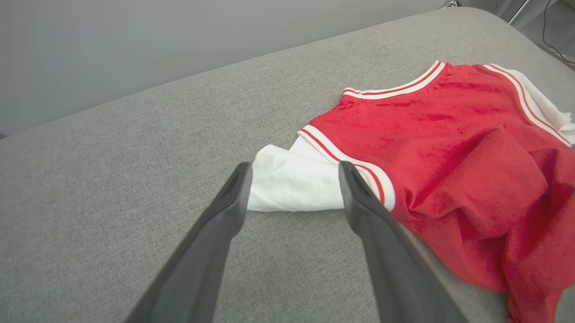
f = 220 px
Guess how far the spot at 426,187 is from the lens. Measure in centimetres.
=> I'd say 18.1 centimetres.
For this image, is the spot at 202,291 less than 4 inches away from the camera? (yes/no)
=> yes
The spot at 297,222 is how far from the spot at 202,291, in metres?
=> It comes to 0.143 metres.
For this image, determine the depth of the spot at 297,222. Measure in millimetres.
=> The camera is 196 millimetres from the spot at 297,222.
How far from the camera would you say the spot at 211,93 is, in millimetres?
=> The depth is 264 millimetres.
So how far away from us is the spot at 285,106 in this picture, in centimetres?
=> I'd say 25.7 centimetres.
